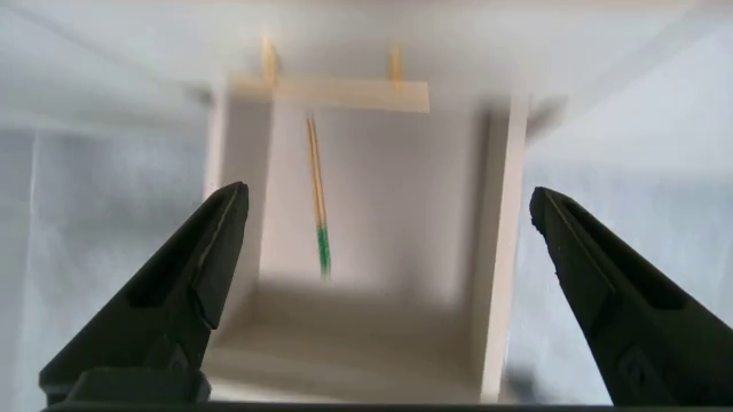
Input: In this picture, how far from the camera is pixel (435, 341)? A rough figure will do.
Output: About 22 inches
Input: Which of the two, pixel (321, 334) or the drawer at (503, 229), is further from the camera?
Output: Pixel (321, 334)
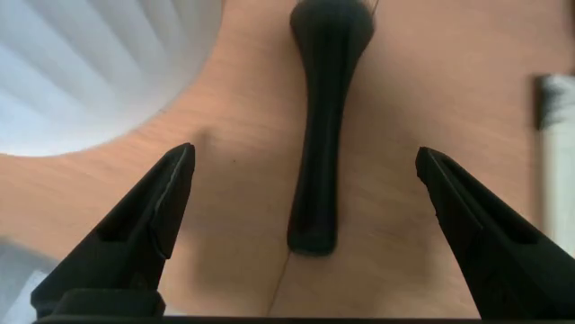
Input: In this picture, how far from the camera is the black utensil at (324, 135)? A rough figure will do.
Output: About 6 inches
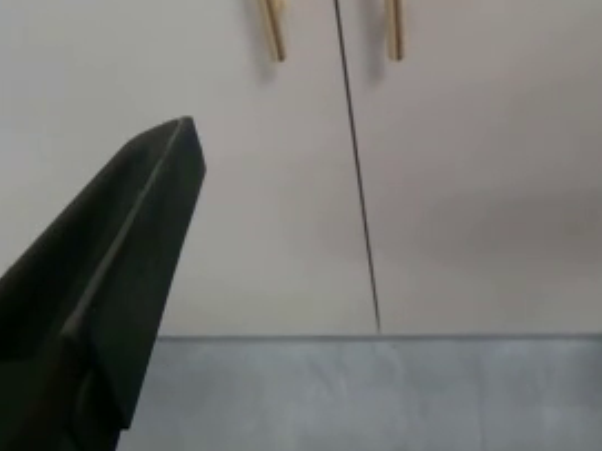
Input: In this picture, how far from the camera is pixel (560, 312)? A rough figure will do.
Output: About 30 inches
